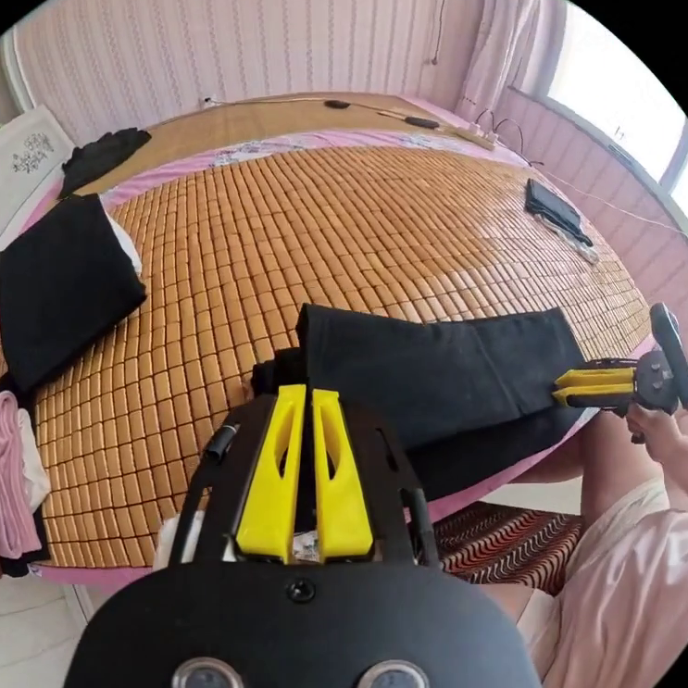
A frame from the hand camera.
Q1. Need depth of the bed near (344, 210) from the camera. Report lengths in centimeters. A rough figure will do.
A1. 50

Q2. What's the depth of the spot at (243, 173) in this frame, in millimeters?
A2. 566

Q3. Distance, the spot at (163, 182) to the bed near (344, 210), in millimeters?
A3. 528

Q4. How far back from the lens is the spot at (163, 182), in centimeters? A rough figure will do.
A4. 55

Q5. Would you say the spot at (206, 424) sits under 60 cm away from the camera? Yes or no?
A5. Yes.

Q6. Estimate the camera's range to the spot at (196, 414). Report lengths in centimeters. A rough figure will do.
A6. 27

